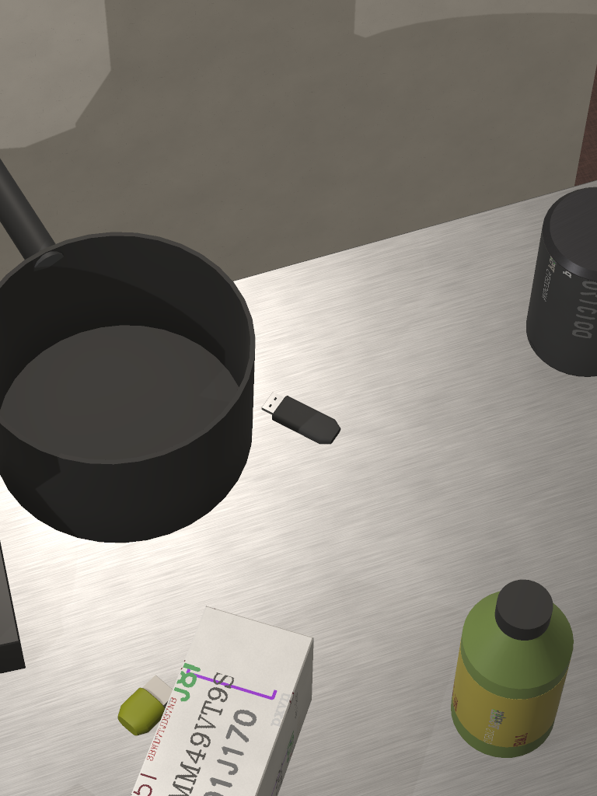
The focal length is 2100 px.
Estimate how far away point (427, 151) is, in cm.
193.1
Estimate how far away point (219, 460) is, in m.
1.259
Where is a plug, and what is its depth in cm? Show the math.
Location: (301, 419)
Edge pixels: (266, 401), (336, 436)
Span in pixels = √((336 − 266)² + (436 − 401)²) = 78 px
Physical span ≈ 5.1 cm
Distance = focal length × physical span / span in pixels = 2100 × 5.1 / 78 = 137.3 cm
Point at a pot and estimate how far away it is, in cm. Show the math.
Location: (120, 379)
Edge pixels: (127, 232), (127, 542)
Span in pixels = 542 − 232 = 310 px
Physical span ≈ 19.1 cm
Distance = focal length × physical span / span in pixels = 2100 × 19.1 / 310 = 129.4 cm
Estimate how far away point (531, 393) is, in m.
1.350
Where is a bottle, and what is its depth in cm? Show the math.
Location: (511, 670)
Edge pixels: (459, 655), (564, 681)
Span in pixels = √((564 − 459)² + (681 − 655)²) = 108 px
Physical span ≈ 6.0 cm
Distance = focal length × physical span / span in pixels = 2100 × 6.0 / 108 = 116.7 cm
